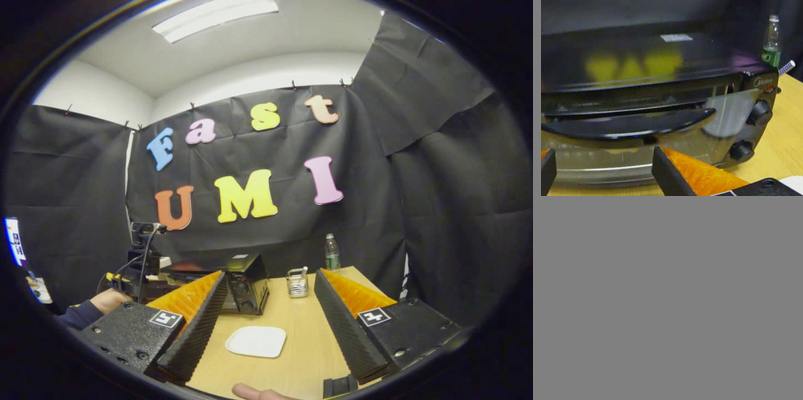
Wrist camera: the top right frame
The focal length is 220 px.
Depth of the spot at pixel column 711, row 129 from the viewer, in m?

0.206 metres

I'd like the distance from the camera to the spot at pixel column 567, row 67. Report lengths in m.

0.216 metres

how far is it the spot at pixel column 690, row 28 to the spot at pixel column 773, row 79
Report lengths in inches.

18.8 inches

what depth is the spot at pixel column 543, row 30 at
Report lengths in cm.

50.3 centimetres

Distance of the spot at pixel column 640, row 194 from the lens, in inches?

10.6 inches

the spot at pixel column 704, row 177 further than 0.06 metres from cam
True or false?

True

